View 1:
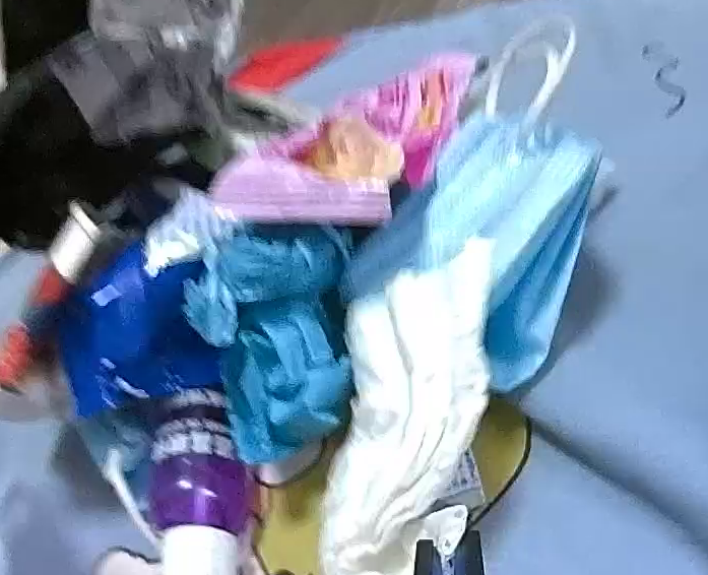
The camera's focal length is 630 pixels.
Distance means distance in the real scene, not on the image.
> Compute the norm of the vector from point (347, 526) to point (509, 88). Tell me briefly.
Just about 229 millimetres.
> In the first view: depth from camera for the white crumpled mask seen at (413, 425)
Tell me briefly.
Roughly 136 millimetres from the viewpoint.
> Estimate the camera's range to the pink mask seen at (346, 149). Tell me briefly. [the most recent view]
About 178 millimetres.
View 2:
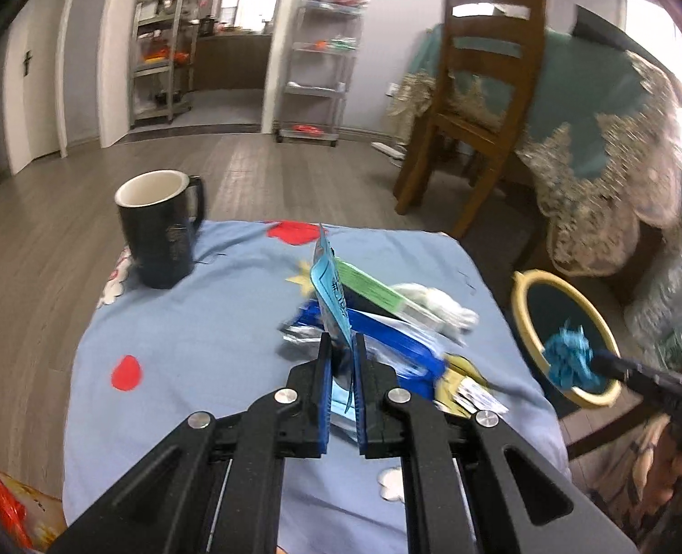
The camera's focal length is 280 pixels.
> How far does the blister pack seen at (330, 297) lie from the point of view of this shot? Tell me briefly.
103 millimetres from the camera.
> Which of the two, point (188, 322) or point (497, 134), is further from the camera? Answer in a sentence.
The more distant is point (497, 134).
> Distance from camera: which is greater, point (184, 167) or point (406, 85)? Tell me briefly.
Point (184, 167), I'd say.
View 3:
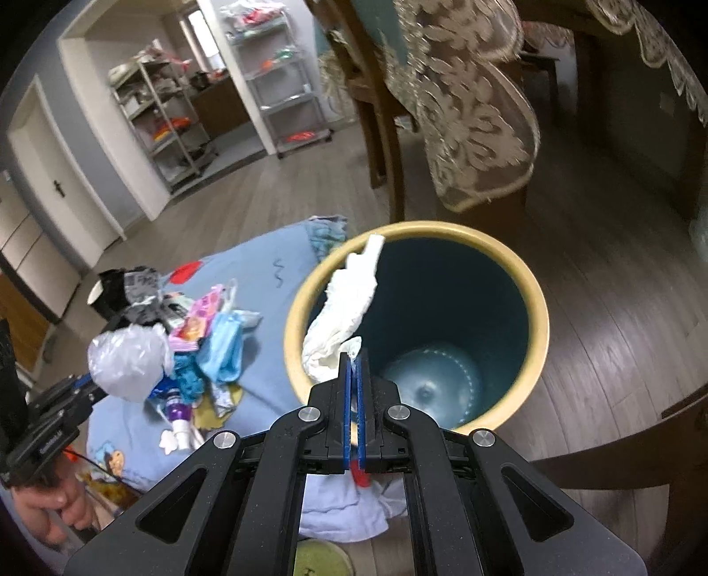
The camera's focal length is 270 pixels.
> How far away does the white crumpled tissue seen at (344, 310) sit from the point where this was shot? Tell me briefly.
Approximately 139 millimetres.
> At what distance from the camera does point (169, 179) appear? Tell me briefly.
Somewhere near 1927 millimetres.
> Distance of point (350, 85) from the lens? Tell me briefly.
Depth: 594 millimetres.
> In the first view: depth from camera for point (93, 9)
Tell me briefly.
Maybe 193 millimetres.
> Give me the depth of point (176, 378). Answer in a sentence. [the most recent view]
It's 260 millimetres away.
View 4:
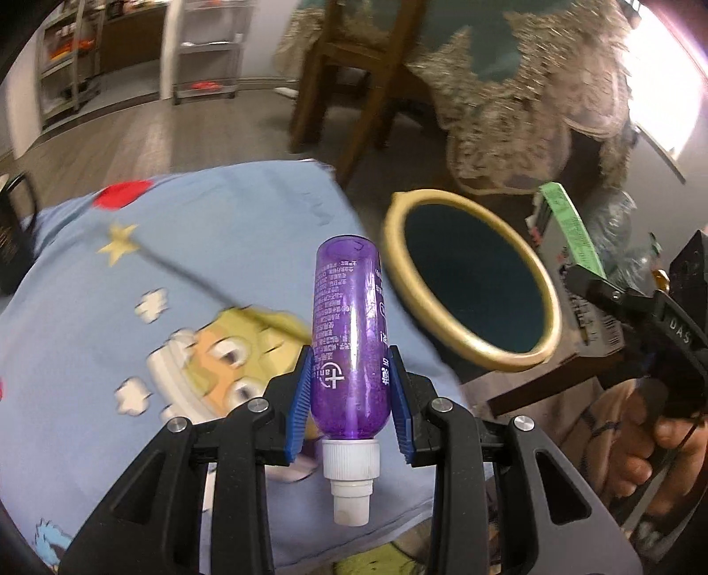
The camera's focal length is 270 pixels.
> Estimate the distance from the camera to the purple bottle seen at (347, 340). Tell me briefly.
Looks like 102 millimetres.
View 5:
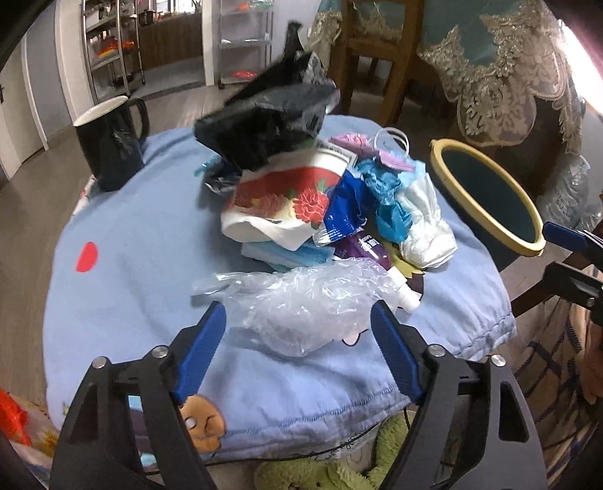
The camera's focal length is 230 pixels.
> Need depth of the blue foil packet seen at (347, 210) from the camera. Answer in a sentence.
It's 164 millimetres away.
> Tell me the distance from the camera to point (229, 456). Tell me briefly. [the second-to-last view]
54 millimetres, roughly.
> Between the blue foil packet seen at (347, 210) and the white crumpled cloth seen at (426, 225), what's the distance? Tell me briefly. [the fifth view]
~89 millimetres
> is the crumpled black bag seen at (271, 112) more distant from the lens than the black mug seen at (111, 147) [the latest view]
No
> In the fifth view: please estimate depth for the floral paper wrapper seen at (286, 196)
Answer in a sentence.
Its depth is about 149 millimetres.
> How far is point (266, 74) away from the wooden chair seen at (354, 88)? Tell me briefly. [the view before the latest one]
Straight line: 570 millimetres.
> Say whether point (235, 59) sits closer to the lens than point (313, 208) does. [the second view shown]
No
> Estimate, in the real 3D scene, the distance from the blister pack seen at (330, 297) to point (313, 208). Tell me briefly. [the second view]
Roughly 859 millimetres.
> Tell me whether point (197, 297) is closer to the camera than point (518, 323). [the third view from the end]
No
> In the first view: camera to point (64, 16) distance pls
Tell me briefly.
Depth: 196 millimetres.
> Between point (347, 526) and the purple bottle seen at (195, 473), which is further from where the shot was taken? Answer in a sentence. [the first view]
The purple bottle seen at (195, 473) is further away.
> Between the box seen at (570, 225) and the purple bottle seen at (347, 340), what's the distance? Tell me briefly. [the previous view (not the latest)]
Close to 177 millimetres.
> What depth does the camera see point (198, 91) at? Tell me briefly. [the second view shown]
2408 millimetres.
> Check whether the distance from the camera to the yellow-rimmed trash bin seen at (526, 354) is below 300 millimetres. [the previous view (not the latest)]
Yes
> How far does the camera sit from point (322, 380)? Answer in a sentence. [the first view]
The depth is 164 millimetres.
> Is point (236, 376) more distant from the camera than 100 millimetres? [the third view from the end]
Yes
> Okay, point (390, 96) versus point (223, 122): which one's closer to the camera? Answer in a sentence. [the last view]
Point (223, 122) is nearer the lens.
